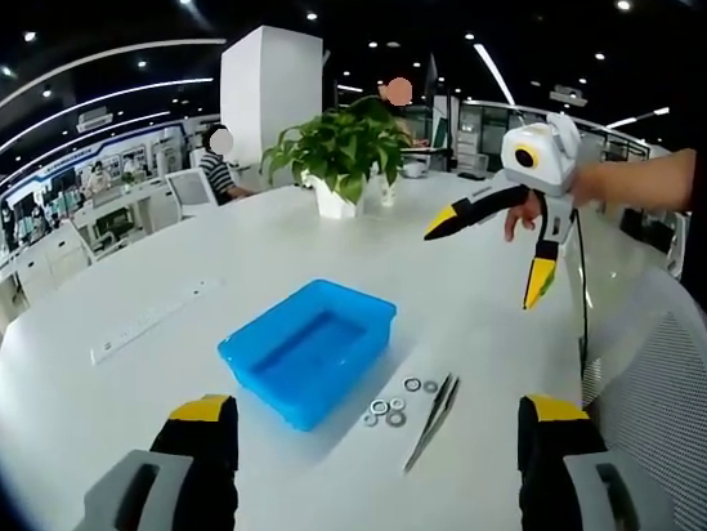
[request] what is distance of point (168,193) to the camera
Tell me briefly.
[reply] Roughly 2.05 m from the viewpoint.
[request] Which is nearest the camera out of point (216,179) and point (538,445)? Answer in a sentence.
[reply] That's point (538,445).
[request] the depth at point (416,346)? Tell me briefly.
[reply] Close to 0.31 m.
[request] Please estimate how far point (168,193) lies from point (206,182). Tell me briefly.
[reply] 0.82 m
